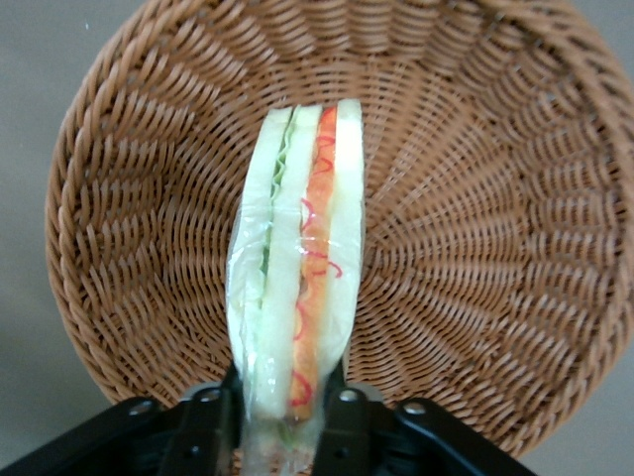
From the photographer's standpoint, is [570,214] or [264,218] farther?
[570,214]

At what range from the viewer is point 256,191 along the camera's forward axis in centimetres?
15.8

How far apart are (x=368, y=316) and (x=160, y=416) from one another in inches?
5.84

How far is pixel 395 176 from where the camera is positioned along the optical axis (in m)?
0.21

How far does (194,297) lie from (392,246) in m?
0.12

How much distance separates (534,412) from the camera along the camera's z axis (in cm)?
21.2

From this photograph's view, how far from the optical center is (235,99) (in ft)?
0.67

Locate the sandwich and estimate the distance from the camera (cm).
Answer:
[297, 297], 14.2 cm

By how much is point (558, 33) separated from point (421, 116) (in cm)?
6.8

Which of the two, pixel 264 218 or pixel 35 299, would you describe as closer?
pixel 264 218

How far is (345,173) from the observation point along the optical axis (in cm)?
16.2

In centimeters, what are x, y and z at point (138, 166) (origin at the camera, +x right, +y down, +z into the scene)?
(-9.4, -4.0, 19.8)

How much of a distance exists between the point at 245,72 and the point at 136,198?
8.9cm

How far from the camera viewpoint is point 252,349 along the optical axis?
13.5cm

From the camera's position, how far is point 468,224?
0.22 m

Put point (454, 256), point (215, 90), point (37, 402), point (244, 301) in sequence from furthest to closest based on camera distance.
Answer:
1. point (37, 402)
2. point (454, 256)
3. point (215, 90)
4. point (244, 301)

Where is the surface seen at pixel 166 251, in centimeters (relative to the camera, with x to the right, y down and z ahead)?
(-9.1, 0.5, 22.8)

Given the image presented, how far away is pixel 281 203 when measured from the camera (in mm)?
155
